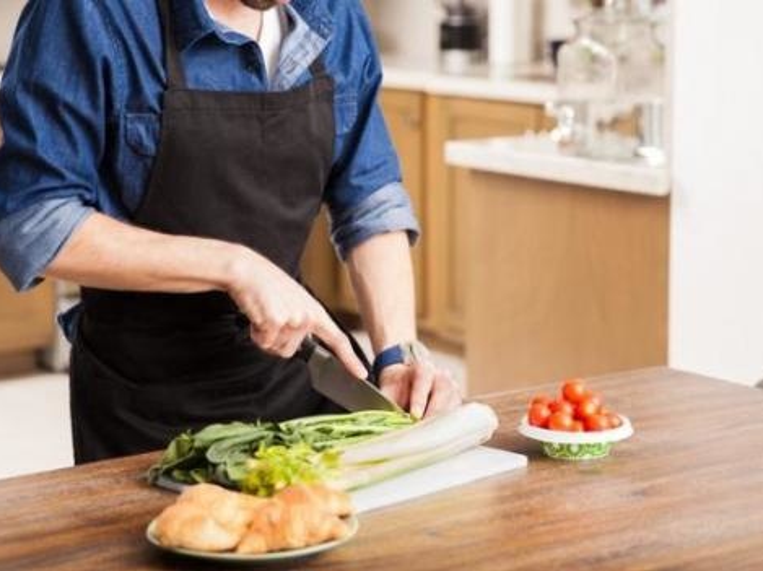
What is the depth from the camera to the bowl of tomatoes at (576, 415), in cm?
203.7
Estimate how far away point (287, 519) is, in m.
1.651
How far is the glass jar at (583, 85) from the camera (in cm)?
393.6
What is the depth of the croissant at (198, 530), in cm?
164.4
